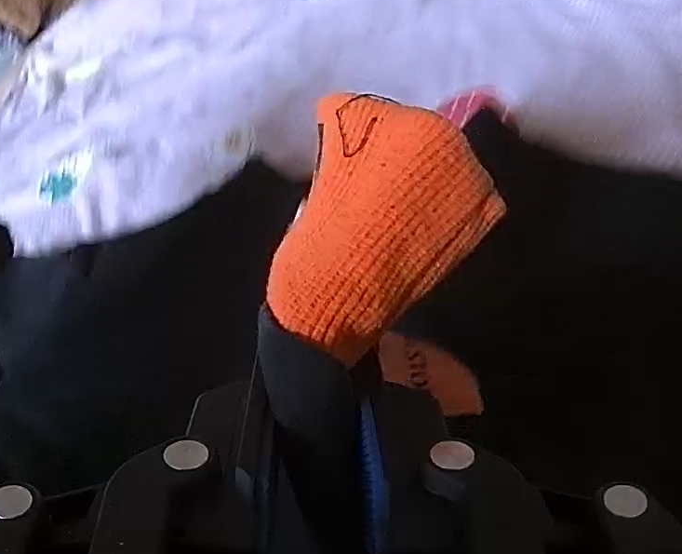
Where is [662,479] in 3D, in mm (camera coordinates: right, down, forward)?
(94, 62, 142)

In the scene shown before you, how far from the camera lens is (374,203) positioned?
0.293ft

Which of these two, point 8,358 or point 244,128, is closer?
point 8,358

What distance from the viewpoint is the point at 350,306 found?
9.0 centimetres

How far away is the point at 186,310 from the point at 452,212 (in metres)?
0.201

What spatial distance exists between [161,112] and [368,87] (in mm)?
180

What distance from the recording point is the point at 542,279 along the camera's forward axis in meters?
0.205

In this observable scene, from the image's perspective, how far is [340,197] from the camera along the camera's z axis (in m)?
0.093

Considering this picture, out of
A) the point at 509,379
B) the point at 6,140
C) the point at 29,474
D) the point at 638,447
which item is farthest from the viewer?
the point at 6,140

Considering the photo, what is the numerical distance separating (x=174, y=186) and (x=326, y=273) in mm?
289

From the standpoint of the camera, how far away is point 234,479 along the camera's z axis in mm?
79

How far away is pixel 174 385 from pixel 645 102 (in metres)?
0.268

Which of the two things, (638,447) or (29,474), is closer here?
(638,447)

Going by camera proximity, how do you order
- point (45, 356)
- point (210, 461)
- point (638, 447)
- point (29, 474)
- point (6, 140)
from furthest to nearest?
point (6, 140), point (45, 356), point (29, 474), point (638, 447), point (210, 461)

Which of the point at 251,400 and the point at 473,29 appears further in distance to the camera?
the point at 473,29

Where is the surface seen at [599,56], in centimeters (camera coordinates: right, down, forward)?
(15.4, -12.5, 29.3)

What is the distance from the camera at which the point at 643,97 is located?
10.26 inches

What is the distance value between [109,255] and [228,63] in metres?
0.208

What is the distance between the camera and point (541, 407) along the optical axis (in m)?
0.174

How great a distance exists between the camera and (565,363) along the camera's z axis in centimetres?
18.0

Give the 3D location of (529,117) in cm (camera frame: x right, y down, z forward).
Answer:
(10.1, -8.2, 28.2)

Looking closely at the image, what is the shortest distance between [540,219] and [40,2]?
1743 millimetres

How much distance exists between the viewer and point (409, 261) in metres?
0.089
